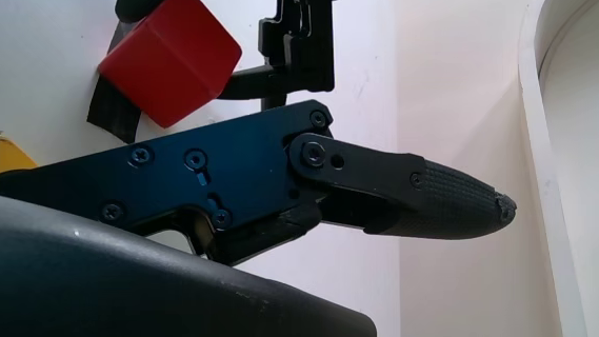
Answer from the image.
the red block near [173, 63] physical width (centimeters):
6.4
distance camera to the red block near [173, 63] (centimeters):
20.8
